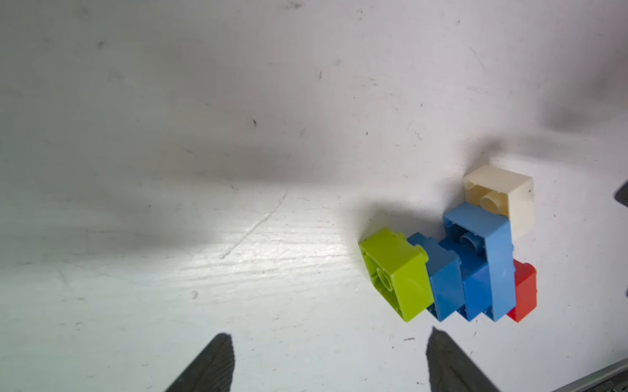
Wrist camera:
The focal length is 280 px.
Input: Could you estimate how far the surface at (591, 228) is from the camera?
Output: 9.5in
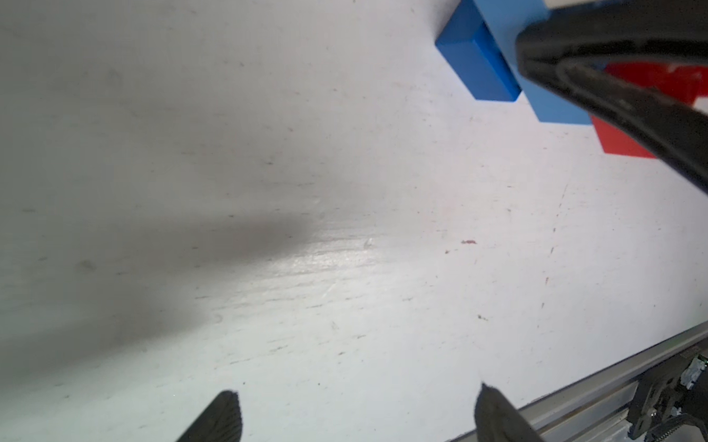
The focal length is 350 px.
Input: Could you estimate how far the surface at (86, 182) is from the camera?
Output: 3.6in
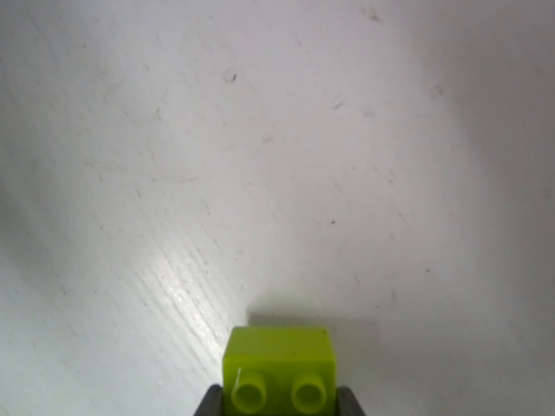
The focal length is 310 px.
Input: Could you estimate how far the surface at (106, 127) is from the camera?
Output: 4.1in
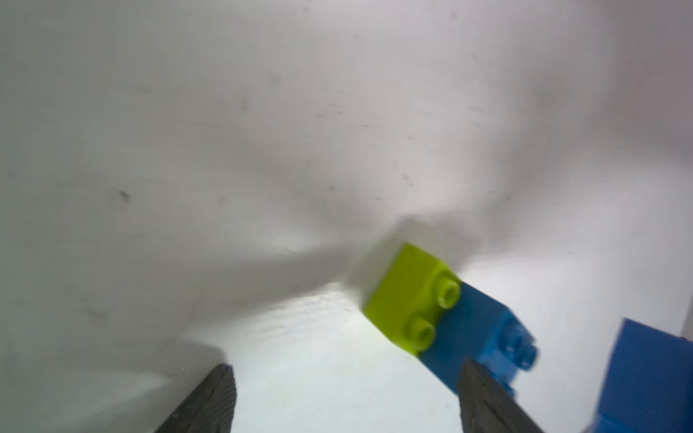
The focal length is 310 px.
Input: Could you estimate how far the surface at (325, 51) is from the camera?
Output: 3.3in
